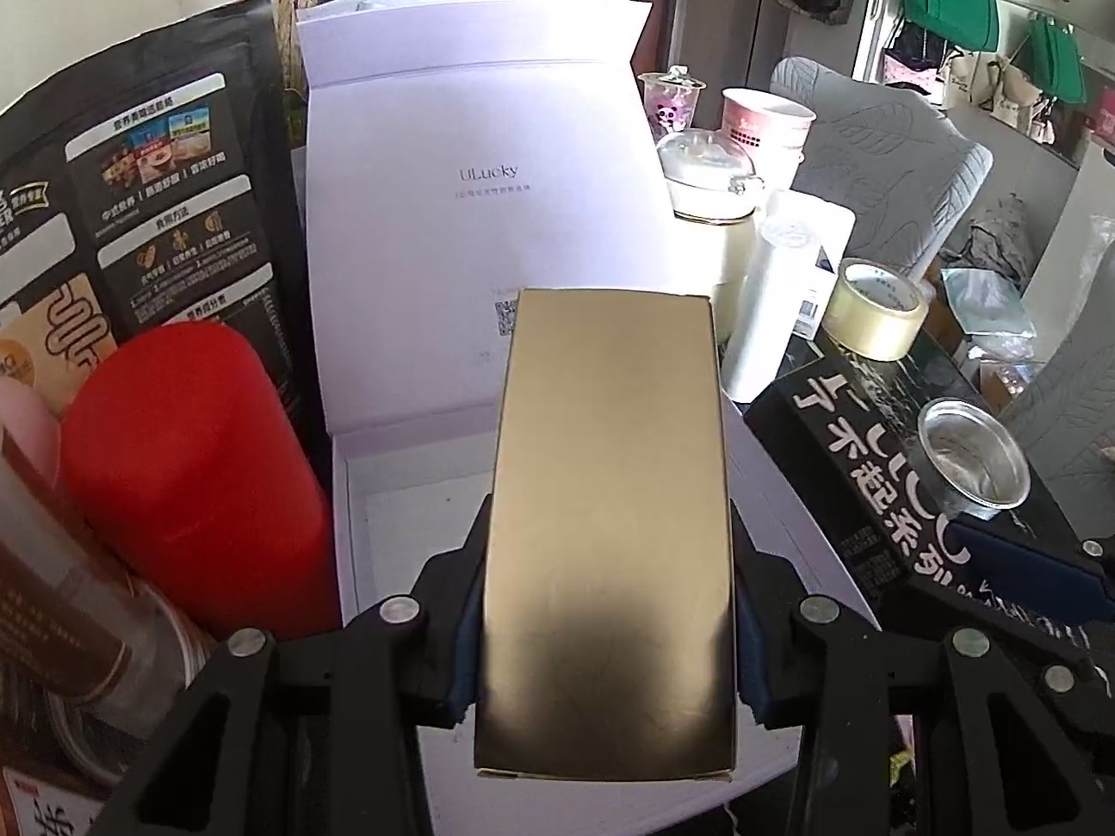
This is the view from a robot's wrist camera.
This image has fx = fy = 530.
How long would a straight line from the red canister at pixel (182, 459) to the gold box at pixel (607, 638) be?
(A) 0.148 m
(B) 0.300 m
=> (A)
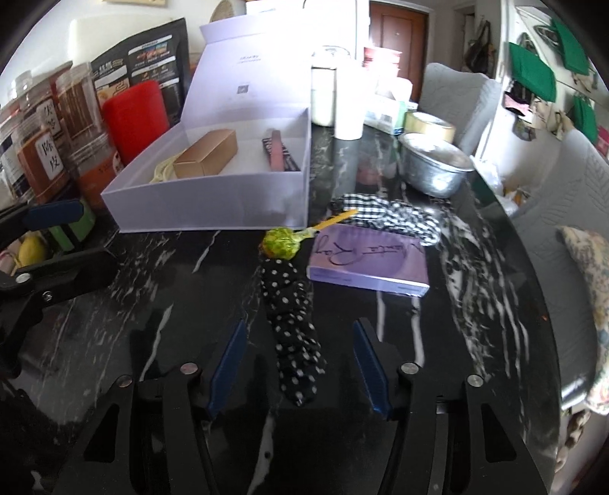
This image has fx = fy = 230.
How long would a straight line from the purple box at pixel (354, 256) to the dotted cloth at pixel (301, 363) be?
(A) 0.055 m
(B) 0.088 m
=> (B)
